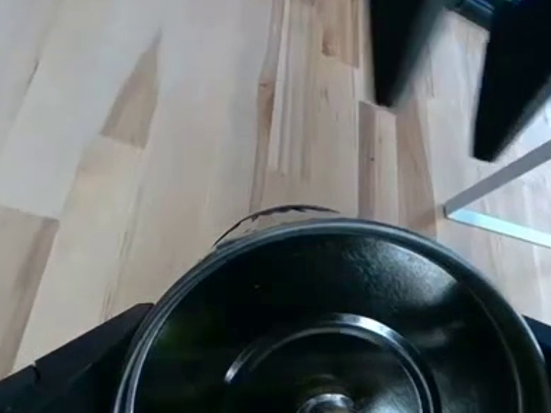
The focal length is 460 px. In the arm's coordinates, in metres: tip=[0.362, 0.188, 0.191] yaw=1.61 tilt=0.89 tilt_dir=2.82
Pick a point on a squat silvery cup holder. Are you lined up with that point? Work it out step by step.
Squat silvery cup holder: at (336, 362)
Where the gripper would land if lowered straight down: (325, 320)
Error right in the image ≈ -0.012 m (measured in the arm's xy plane; from this camera angle, the point appears right of the landing spot)
Error up in the image ≈ -0.015 m
Image right, in the arm's axes = (cos(yaw), sin(yaw)) = (cos(1.61), sin(1.61)) = (-0.039, 0.999)
Image up, in the arm's axes = (-sin(yaw), cos(yaw)) = (-0.999, -0.039)
Move = error right × image right + error up × image up = -0.012 × (-0.039, 0.999) + (-0.015) × (-0.999, -0.039) = (0.015, -0.011) m
Target = tip + move = (0.362, 0.188) + (0.015, -0.011) = (0.377, 0.177) m
Distance to move = √(0.015² + (-0.011)²) = 0.019 m
Lined up (within 0.02 m)? 0.019 < 0.02, so yes
